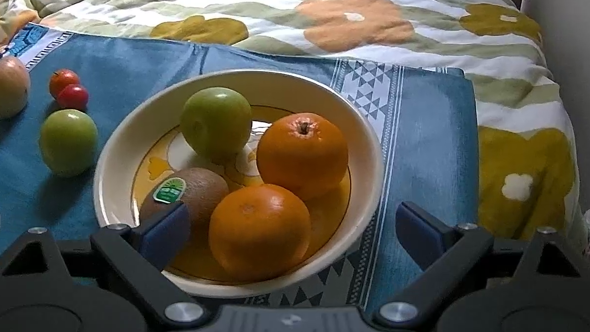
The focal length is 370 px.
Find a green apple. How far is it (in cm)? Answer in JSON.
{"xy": [215, 126], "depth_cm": 24.9}
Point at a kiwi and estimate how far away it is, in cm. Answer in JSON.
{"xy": [201, 189], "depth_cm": 21.3}
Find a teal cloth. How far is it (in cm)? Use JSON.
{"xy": [422, 113], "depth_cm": 31.0}
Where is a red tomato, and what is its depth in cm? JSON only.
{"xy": [63, 78], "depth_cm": 33.4}
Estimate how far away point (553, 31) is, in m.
0.90
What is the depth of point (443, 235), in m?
0.10
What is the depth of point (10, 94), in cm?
30.8
